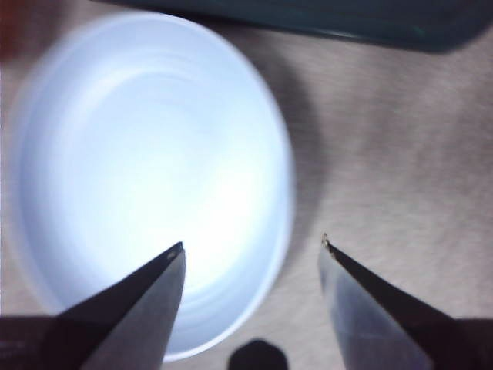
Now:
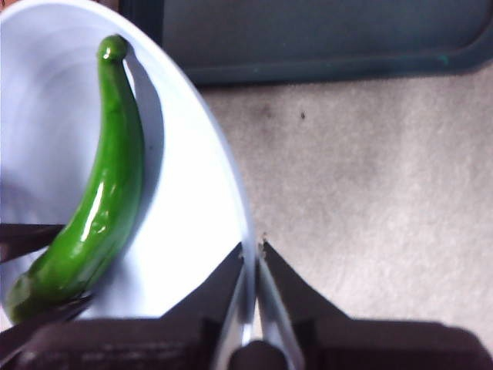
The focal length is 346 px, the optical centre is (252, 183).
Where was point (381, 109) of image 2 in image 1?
[342, 74]
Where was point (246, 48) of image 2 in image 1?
out of view
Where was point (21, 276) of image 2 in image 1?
out of view
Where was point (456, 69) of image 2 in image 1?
[427, 46]
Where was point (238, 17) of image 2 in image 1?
out of view
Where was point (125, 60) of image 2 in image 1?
out of view
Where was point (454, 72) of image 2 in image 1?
[425, 48]
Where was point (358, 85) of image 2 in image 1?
[323, 42]
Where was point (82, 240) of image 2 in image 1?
out of view
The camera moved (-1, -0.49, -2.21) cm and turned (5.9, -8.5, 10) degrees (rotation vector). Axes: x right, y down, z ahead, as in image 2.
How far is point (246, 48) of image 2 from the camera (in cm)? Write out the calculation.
In image 1: out of view, so can't triangulate
Depth ≈ 23.5 cm
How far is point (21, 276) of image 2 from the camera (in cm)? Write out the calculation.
In image 1: out of view, so can't triangulate
Depth ≈ 18.5 cm
